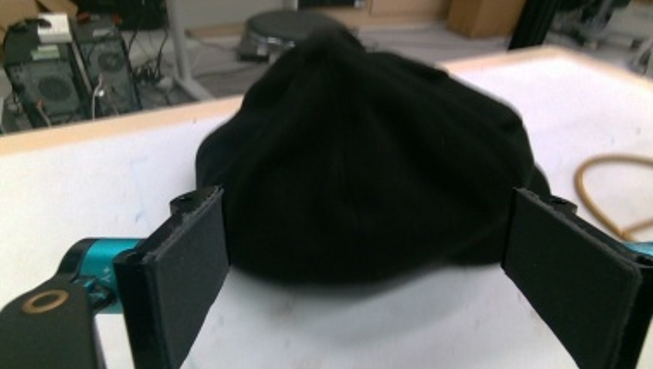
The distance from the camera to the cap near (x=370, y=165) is 0.188 metres.
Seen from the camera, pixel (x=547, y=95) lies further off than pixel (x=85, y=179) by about 0.194 metres.
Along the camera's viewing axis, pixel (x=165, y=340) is 0.068 metres out.
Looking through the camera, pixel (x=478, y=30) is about 2.753 metres away.
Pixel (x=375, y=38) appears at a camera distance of 2.598 metres.
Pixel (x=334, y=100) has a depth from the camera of 0.200 metres.
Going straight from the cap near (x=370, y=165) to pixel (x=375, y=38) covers 2.629 metres.
